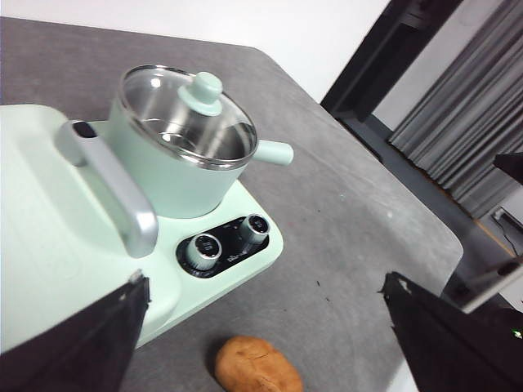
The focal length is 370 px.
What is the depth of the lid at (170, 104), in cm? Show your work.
Real size ≈ 15.5 cm
Opposite edges: (121, 79), (256, 147)
Apparent size = √((256 − 121)² + (147 − 79)²) = 151 px
Depth = focal length × real size / apparent size = 370 × 15.5 / 151 = 38.0 cm
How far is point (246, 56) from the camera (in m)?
1.009
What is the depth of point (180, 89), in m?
0.386
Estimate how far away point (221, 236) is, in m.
0.422
